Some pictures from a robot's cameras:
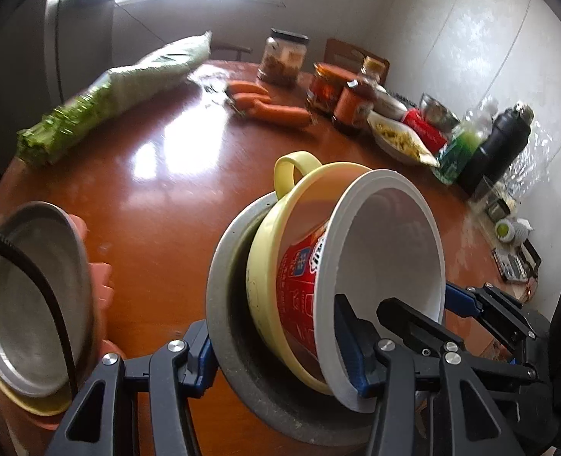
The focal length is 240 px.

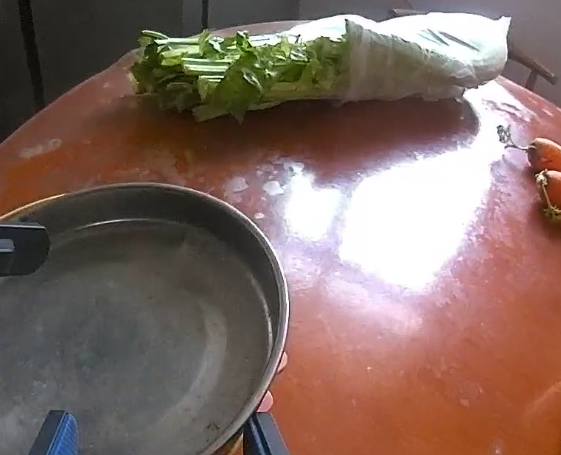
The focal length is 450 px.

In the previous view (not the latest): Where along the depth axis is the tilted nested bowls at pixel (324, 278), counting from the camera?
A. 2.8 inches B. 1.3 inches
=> A
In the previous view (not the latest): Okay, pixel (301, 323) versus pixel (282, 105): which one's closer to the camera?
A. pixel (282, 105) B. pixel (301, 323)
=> B
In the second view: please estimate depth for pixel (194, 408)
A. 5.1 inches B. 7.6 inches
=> A
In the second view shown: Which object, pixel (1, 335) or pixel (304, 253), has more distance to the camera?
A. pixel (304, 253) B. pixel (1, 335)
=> A
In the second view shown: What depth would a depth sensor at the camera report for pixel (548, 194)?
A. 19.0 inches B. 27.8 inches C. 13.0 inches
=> C
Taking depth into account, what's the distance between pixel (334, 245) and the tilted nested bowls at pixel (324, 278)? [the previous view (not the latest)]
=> 0.4 inches
